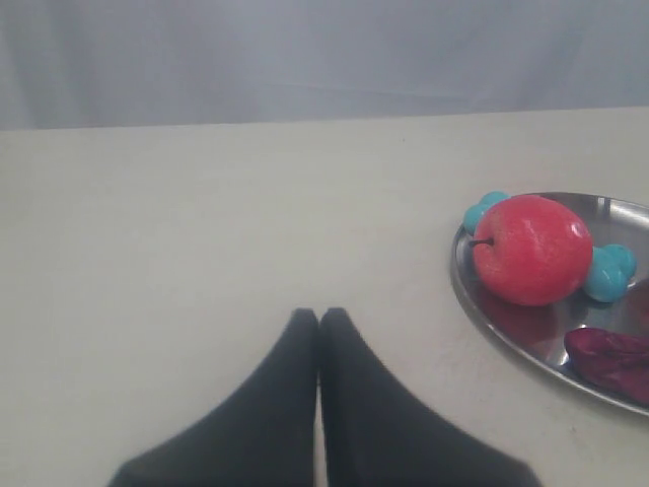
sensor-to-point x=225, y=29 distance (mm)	807
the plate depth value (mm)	346
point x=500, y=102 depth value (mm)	942
